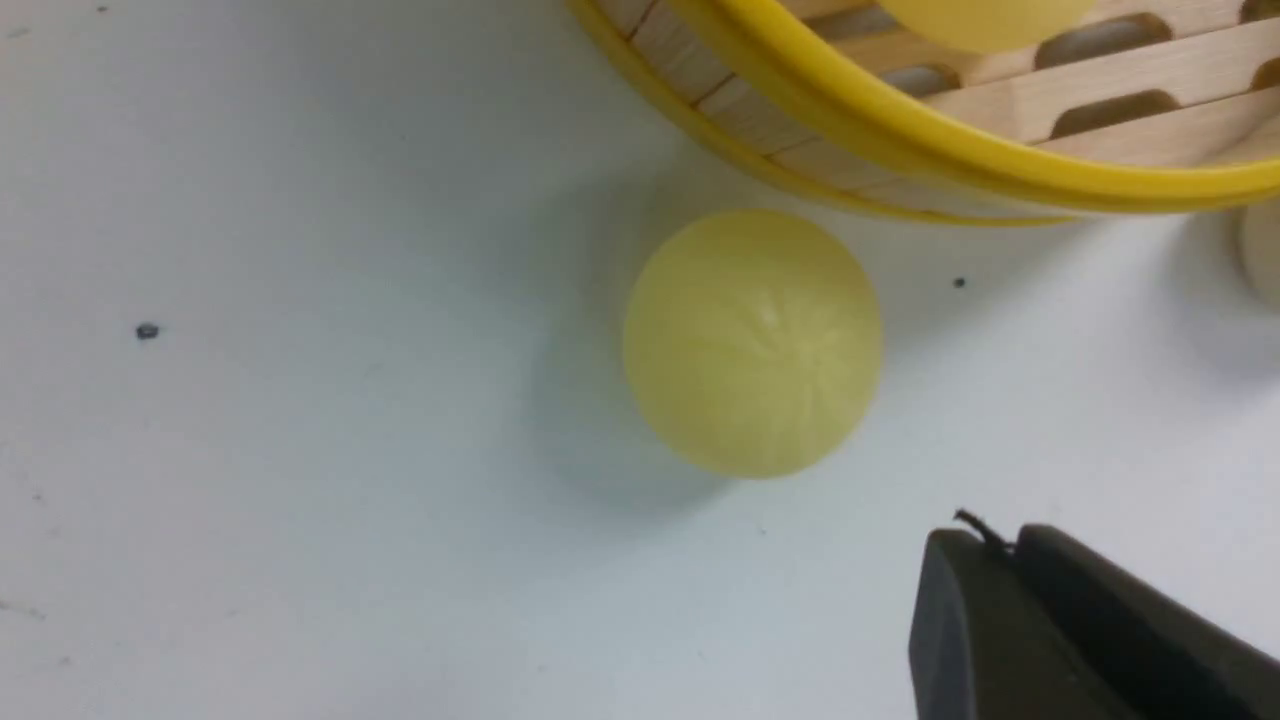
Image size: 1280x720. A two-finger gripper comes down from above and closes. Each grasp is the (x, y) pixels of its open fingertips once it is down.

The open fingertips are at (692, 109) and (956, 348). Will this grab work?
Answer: No

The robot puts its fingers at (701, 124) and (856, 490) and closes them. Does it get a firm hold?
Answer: No

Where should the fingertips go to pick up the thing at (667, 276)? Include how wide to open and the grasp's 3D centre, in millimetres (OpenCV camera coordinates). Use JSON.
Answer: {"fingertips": [[584, 234], [869, 435]], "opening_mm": 78, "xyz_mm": [19, -7, 195]}

